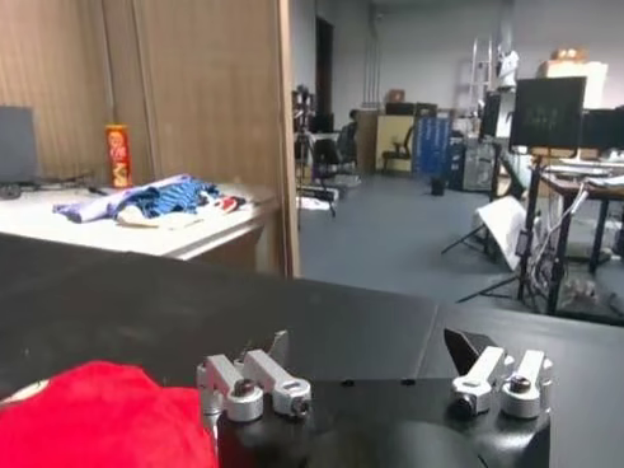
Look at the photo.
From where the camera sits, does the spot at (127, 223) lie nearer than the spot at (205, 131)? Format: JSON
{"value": true}

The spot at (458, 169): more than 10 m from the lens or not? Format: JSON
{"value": false}

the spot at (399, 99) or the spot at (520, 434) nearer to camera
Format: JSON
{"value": "spot at (520, 434)"}

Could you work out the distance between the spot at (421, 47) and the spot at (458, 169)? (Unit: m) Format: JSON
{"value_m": 2.06}

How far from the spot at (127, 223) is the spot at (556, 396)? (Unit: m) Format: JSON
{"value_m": 0.89}

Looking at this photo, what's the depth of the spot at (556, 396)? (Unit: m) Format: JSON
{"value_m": 0.37}

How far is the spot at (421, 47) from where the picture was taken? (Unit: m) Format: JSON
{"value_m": 6.59}

